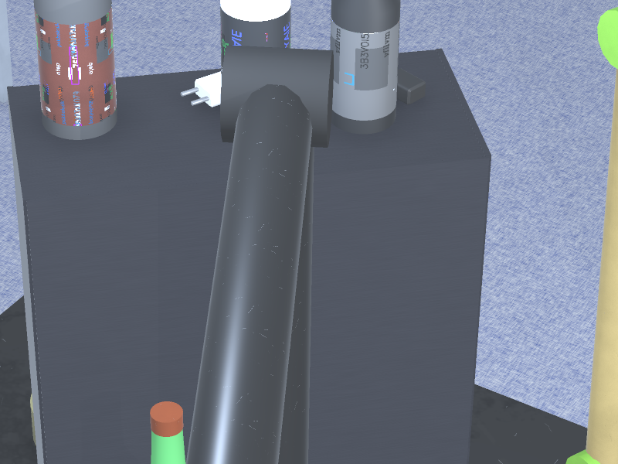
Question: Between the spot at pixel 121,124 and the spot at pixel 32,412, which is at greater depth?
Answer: the spot at pixel 32,412

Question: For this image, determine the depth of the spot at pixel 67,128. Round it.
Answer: 2.0 meters

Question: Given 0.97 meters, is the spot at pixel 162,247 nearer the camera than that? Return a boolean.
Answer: false

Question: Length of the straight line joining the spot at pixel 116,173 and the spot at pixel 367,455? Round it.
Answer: 0.4 meters

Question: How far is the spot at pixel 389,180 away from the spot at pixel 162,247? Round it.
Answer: 0.2 meters

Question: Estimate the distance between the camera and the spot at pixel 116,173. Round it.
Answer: 1.9 meters

